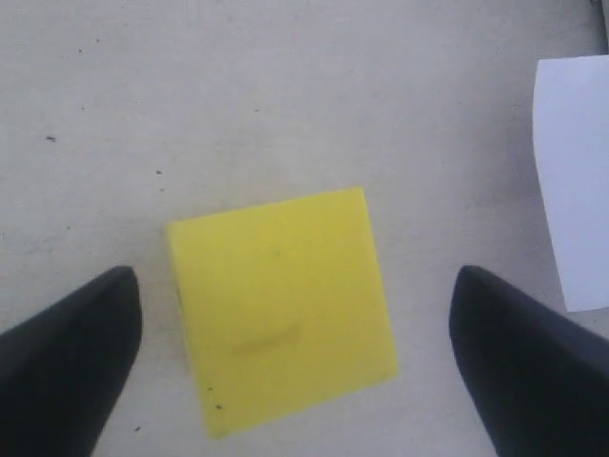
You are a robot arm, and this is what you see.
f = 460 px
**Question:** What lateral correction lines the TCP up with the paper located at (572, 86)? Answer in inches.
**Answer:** 4.8 to the right

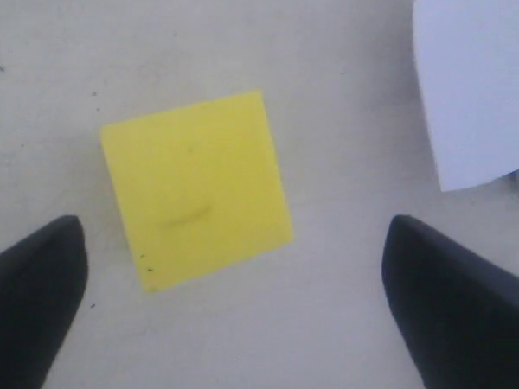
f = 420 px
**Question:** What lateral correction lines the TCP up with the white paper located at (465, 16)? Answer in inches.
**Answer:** 4.6 to the right

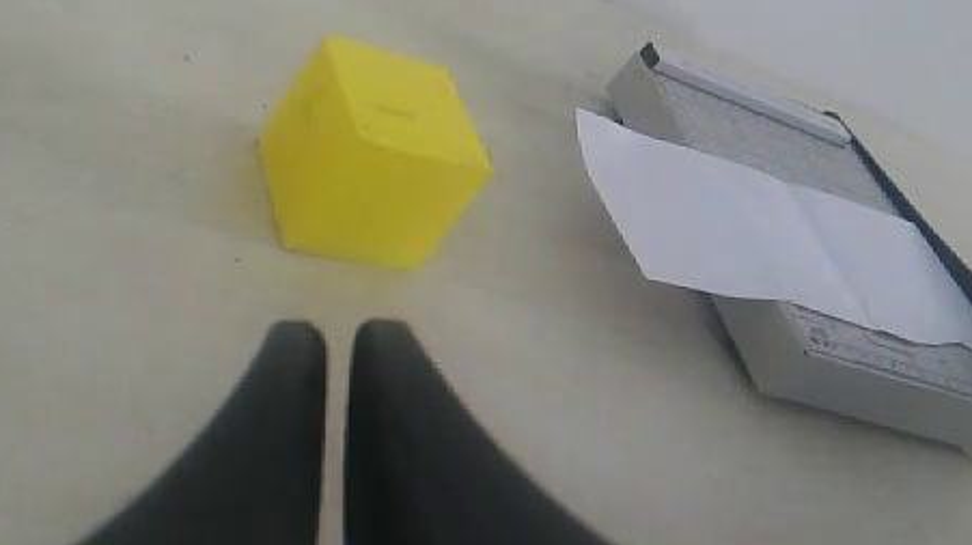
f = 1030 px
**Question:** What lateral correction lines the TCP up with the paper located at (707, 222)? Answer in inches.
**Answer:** 7.1 to the right

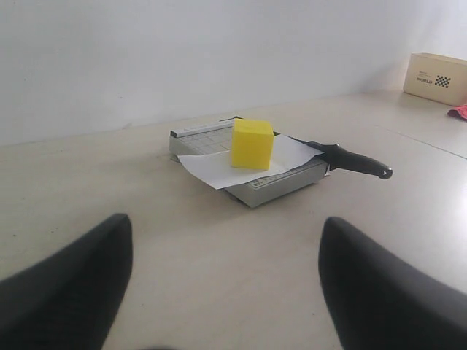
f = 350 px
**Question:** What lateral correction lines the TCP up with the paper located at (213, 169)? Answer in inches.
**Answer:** 0.7 to the left

